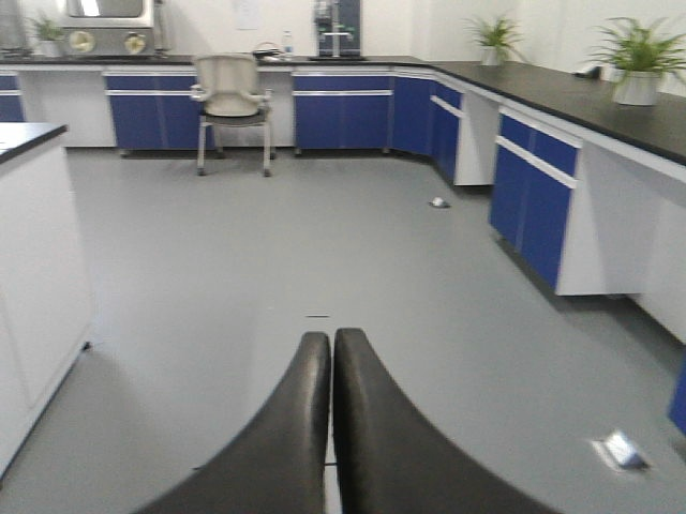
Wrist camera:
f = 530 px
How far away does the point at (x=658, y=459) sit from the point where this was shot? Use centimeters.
138.1 centimeters
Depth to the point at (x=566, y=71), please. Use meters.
3.281 meters
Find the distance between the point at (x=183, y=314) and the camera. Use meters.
2.061 meters
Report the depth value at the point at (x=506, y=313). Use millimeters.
2064 millimeters
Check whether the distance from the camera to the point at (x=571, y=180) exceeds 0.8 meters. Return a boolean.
true
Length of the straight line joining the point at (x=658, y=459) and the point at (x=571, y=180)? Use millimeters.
935 millimeters
